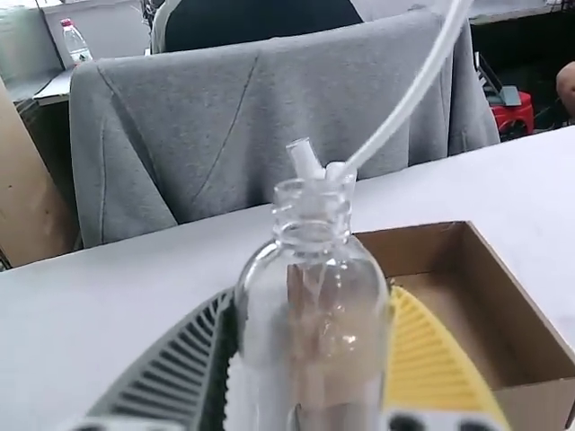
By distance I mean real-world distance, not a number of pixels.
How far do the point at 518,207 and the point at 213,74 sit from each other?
14.98 inches

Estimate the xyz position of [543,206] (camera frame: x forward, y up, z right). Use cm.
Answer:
(46.5, 1.2, 29.0)

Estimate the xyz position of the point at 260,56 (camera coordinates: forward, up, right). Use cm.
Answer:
(46.7, 18.6, -3.3)

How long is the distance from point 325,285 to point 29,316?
43.8 cm

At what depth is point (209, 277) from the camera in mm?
445

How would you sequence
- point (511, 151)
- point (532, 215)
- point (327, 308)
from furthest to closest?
point (511, 151)
point (532, 215)
point (327, 308)

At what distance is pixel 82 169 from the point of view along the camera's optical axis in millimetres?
515

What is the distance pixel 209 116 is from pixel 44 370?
315mm

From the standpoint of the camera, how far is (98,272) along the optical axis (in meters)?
0.481

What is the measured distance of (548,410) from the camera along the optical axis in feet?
0.776

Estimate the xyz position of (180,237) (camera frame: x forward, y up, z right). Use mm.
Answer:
(523, -25, -140)

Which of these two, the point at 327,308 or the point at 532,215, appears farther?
the point at 532,215

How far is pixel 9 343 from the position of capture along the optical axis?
1.309 ft

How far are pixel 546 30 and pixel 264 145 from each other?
2.030 metres

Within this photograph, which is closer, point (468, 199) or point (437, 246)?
point (437, 246)

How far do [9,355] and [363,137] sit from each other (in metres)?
0.477

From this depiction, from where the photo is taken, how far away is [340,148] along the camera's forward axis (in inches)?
22.41

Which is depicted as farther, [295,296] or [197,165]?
[197,165]

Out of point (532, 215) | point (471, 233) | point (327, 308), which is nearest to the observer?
point (327, 308)

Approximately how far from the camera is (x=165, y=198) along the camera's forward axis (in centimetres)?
55.5

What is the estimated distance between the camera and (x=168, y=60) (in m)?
0.456

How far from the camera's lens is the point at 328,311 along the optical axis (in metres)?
0.108

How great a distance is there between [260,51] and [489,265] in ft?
1.082
